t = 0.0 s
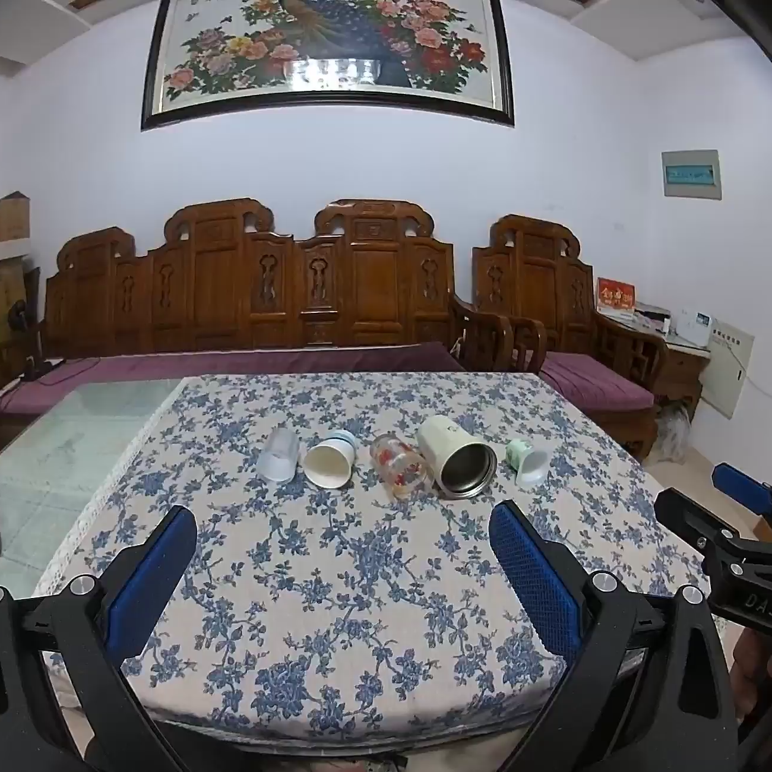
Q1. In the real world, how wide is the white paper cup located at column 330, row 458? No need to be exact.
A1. 3 inches

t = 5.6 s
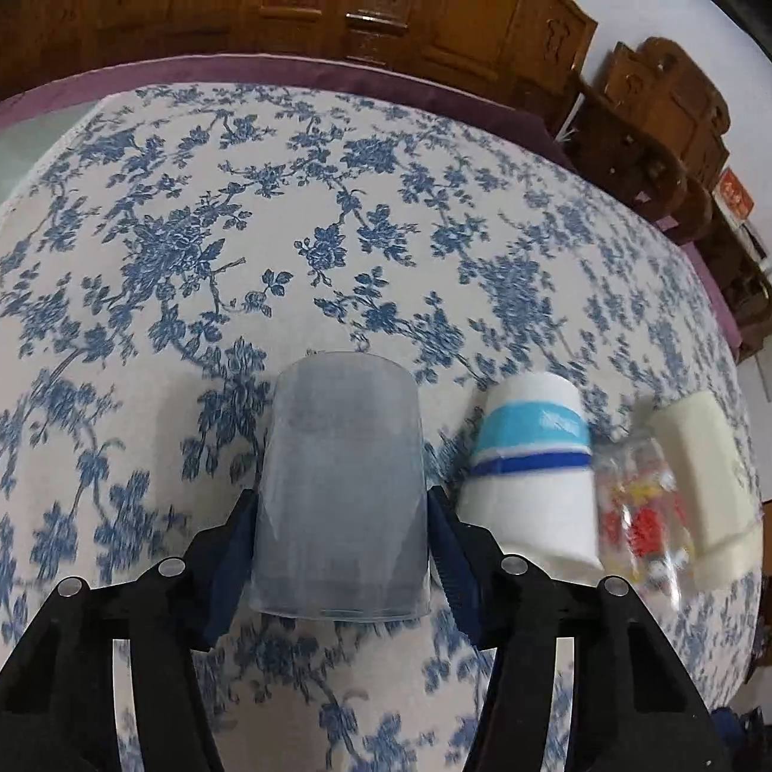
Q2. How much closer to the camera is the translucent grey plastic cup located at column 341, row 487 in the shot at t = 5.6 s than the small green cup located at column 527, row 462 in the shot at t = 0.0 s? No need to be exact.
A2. 16 inches

